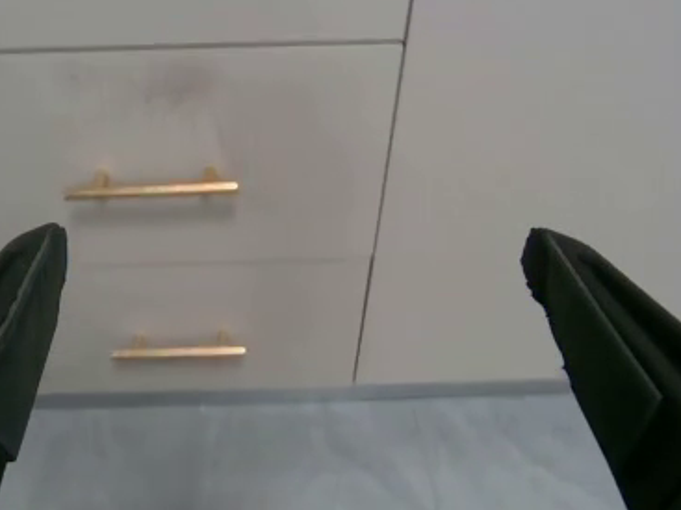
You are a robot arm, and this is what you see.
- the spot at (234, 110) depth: 50.8 centimetres
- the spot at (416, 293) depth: 74.0 centimetres
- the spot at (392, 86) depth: 51.9 centimetres
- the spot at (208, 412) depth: 83.7 centimetres
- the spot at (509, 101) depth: 55.5 centimetres
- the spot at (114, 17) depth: 43.0 centimetres
